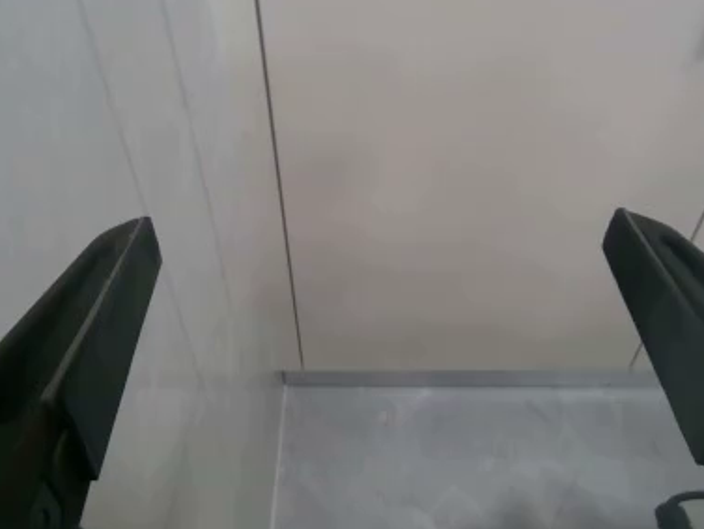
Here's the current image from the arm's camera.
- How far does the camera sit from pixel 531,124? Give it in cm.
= 60.7
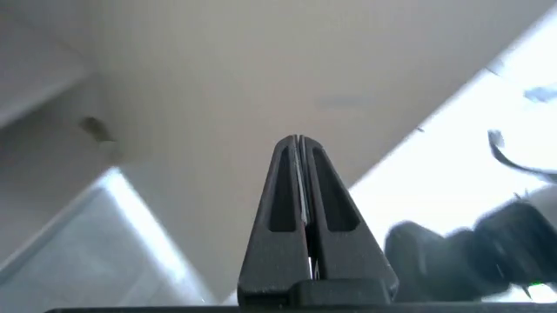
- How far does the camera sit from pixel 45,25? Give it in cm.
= 41.6
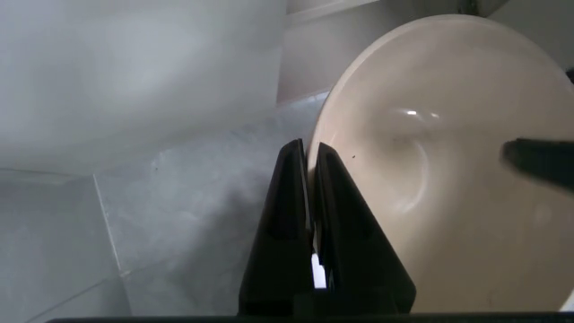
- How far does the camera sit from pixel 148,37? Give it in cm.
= 24.0
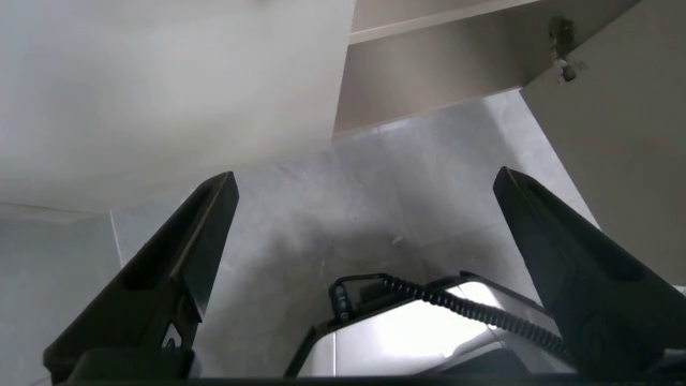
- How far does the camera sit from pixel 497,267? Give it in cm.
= 73.8
